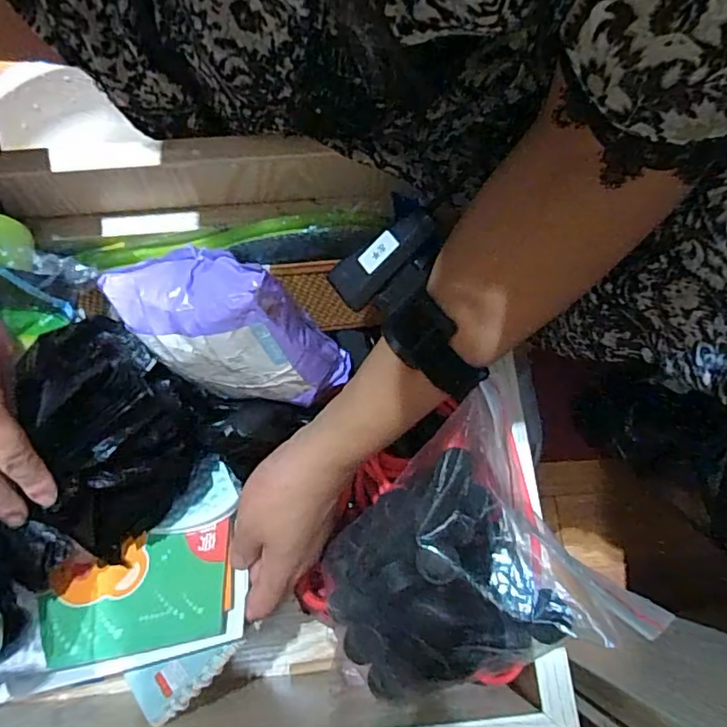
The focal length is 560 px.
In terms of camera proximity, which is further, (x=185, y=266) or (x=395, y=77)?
(x=185, y=266)

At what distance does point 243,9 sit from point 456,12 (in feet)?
0.413

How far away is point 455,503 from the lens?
11.91 inches

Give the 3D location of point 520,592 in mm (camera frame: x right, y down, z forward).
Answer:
(80, 117, 285)

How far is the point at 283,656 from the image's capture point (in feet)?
1.491

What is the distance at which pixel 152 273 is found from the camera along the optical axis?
0.362m

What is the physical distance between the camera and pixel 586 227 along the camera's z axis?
247 millimetres

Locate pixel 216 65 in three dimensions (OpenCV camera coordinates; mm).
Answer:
(-81, -165, 309)

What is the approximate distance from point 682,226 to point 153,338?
309 mm

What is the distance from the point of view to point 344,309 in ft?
1.305

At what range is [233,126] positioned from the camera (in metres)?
0.345

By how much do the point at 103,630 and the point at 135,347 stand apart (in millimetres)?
196

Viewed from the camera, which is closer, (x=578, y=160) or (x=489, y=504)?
(x=578, y=160)

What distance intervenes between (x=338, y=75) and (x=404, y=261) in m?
0.099

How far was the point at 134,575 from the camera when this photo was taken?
0.403m

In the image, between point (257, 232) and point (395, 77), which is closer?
point (395, 77)

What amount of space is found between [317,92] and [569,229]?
0.148 m

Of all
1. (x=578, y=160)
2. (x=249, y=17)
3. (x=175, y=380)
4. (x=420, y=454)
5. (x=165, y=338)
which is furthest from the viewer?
(x=175, y=380)

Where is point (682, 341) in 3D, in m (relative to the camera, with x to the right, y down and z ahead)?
(0.168, -0.012, 0.294)

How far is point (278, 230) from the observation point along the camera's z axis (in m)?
0.378

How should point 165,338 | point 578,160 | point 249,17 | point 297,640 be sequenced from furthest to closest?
point 297,640 → point 165,338 → point 249,17 → point 578,160

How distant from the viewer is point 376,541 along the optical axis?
33.4 cm

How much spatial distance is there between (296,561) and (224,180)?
0.824 feet
